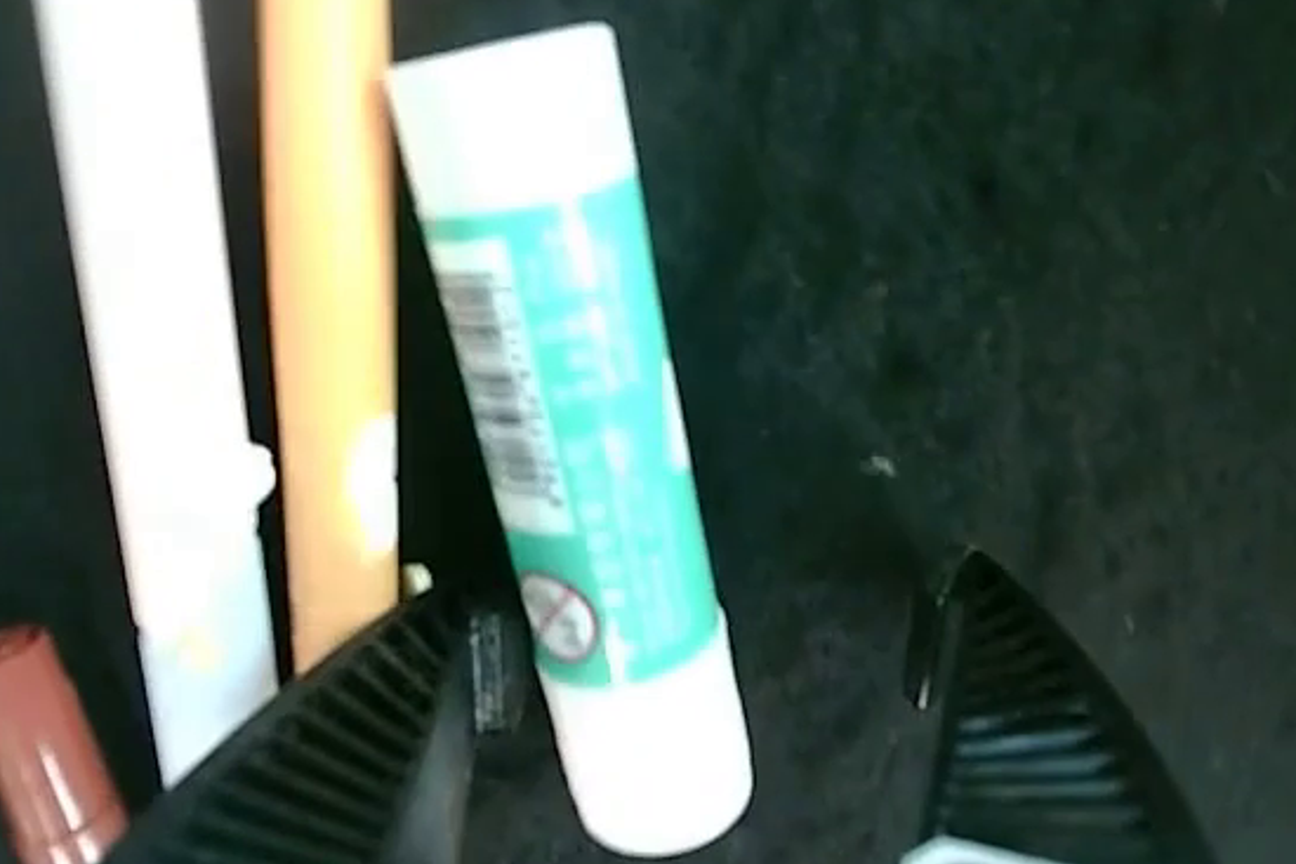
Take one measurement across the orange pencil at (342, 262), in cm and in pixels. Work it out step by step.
Real size ~ 1.3 cm
Edge pixels: (266, 263), (393, 262)
Size in the image = sqrt((393 - 266)**2 + (263 - 262)**2) = 127 px
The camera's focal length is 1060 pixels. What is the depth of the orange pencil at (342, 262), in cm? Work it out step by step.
Distance = focal length * real size / size in the image = 1060 * 1.3 / 127 = 10.9 cm
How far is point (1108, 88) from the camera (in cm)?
12.8
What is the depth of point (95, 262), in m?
0.11
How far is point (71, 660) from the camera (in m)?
0.13
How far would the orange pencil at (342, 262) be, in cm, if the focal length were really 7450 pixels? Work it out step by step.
Distance = focal length * real size / size in the image = 7450 * 1.3 / 127 = 76.3 cm
